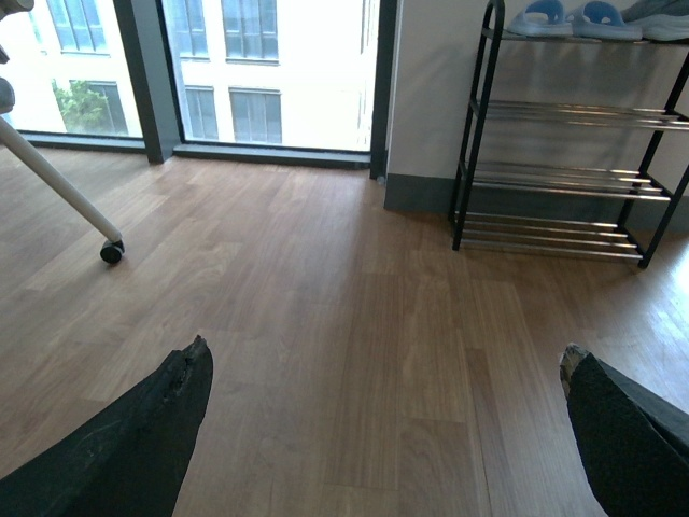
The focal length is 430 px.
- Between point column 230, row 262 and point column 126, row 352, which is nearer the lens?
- Point column 126, row 352.
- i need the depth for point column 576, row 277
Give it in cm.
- 103.1 cm.
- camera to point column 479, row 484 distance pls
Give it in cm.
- 60.8 cm.
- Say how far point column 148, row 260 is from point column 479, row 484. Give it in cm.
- 89.6 cm.
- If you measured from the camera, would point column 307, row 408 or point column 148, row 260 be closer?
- Point column 307, row 408.
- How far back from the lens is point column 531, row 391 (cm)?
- 74.1 cm.
